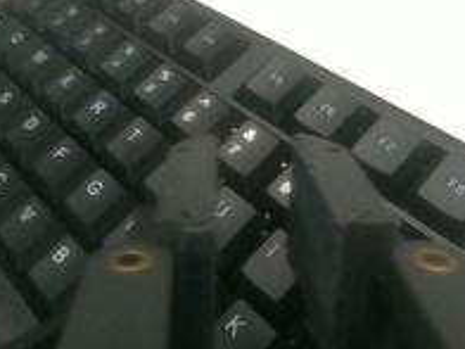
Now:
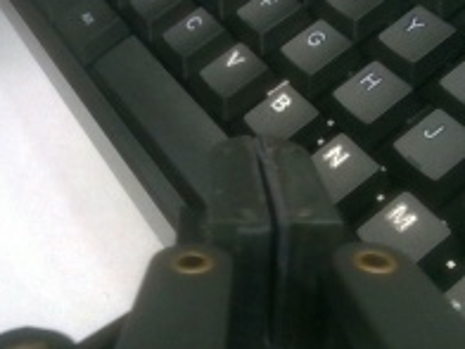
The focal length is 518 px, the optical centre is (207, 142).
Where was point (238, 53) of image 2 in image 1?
[31, 207]
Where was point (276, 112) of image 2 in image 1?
[56, 264]
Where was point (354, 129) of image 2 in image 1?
hidden
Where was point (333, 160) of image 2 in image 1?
hidden
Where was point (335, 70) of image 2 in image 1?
[110, 216]
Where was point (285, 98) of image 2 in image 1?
[65, 249]
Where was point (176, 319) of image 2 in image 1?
on the gripper
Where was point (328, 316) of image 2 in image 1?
on the gripper
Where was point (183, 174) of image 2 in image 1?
out of view
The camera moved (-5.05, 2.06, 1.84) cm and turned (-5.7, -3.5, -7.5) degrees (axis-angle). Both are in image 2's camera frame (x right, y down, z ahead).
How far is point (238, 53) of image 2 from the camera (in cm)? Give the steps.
Match in image 1: (31, 207)
Lens distortion: small
With the camera's turn undone = (31, 207) rotated by (5.7, 3.5, 7.5) degrees = (63, 134)
Shift in x = 63 - 238 = -175 px
Pixels from centre = 63 - 207 = -144 px
Depth = (focal length * move right - pixels from centre * move ahead) / shift = (518 * (-5.05) - (-144) * 1.84) / (-175) = (-2615.9 - (-264.96)) / (-175) = -2350.94 / (-175) = 13.4 cm
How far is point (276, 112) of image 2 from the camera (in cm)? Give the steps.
Match in image 1: (56, 264)
Lens distortion: small
With the camera's turn undone = (56, 264) rotated by (5.7, 3.5, 7.5) degrees = (81, 191)
Shift in x = 81 - 276 = -195 px
Pixels from centre = 81 - 207 = -126 px
Depth = (focal length * move right - pixels from centre * move ahead) / shift = (518 * (-5.05) - (-126) * 1.84) / (-195) = (-2615.9 - (-231.84)) / (-195) = -2384.06 / (-195) = 12.2 cm
